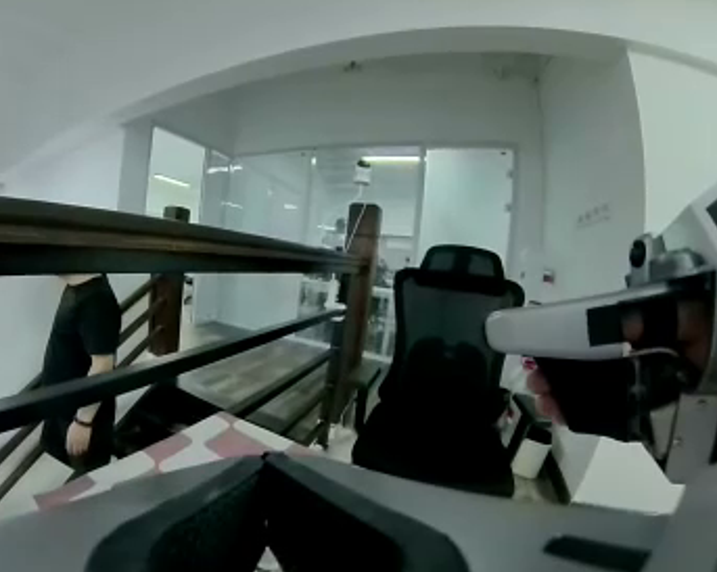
The image puts the spot at pixel x=437, y=274 at a depth of 4 ft.
The distance between the lens and the spot at pixel x=207, y=182 is 12 ft.
The spot at pixel x=90, y=130 lies at roughly 7 ft from the camera.
From the spot at pixel x=90, y=130 to the spot at pixel x=348, y=9 it is 9 ft.
